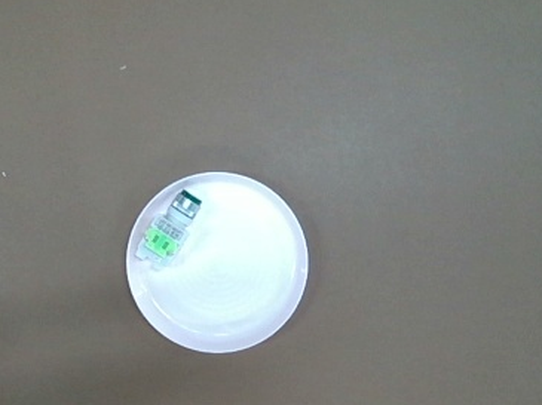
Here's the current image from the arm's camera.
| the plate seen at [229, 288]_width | 185 mm. |
